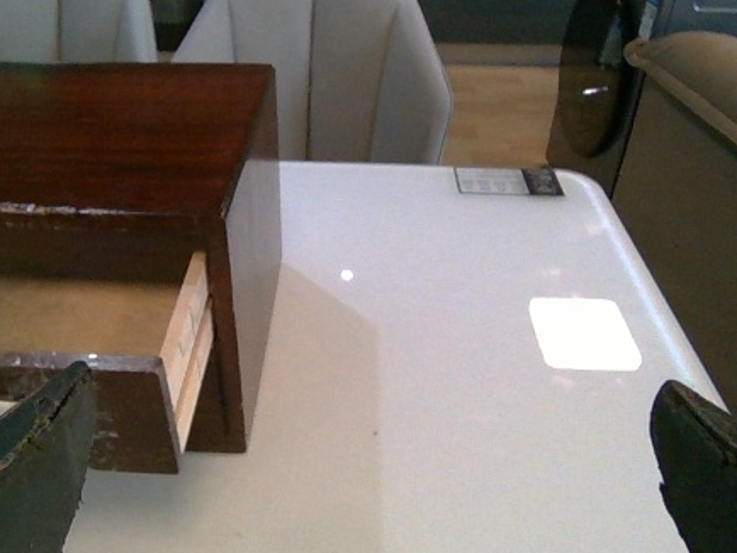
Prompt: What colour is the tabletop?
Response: Glossy white

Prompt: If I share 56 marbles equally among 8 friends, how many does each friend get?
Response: Each friend gets 7 marbles.

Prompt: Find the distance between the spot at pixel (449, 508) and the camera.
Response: 19.5 in

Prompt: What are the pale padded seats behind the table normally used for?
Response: Sitting on

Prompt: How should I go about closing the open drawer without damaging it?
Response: Push gently on the middle of its front panel so it slides in straight.

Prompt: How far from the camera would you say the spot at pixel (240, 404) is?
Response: 18.8 in

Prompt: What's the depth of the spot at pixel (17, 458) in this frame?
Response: 3.0 in

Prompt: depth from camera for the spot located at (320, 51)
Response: 47.6 in

